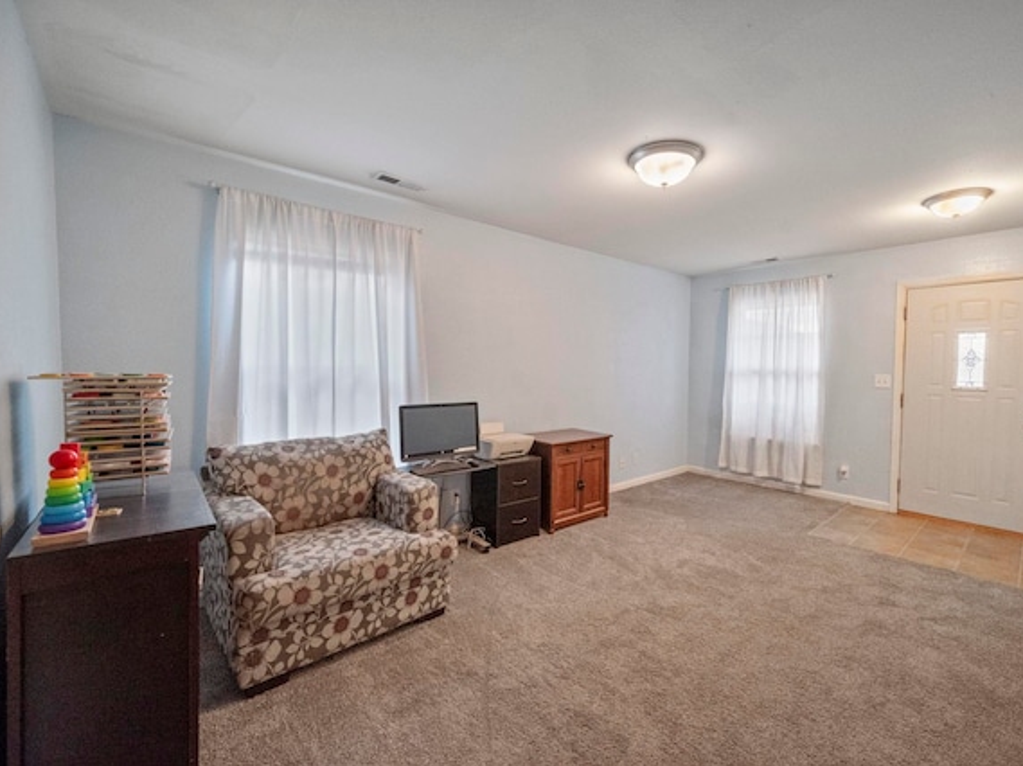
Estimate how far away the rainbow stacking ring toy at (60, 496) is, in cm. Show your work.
Opposite edges: (71, 444), (58, 535)
Real size ≈ 24.4 cm
Apparent size = √((71 − 58)² + (535 − 444)²) = 92 px
Focal length ≈ 470 px
Distance = focal length × real size ÷ apparent size = 470 × 24.4 ÷ 92 = 124.7 cm
